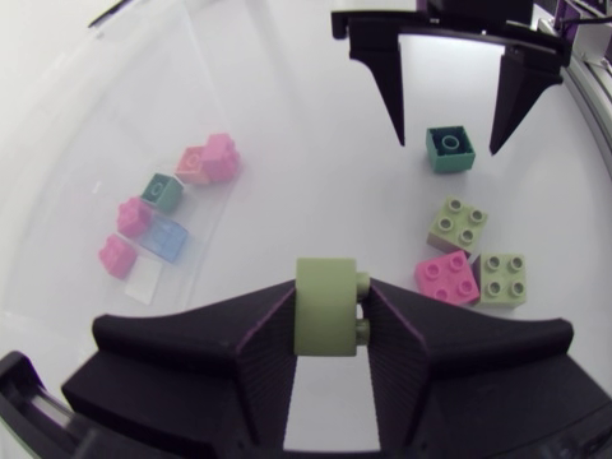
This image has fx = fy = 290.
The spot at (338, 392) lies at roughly 6.2 inches from the camera.
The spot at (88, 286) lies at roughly 9.9 inches from the camera.
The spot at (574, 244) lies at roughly 5.8 inches from the camera.
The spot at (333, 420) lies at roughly 5.9 inches from the camera.
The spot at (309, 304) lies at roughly 3.6 inches from the camera.
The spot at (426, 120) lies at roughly 9.1 inches from the camera.
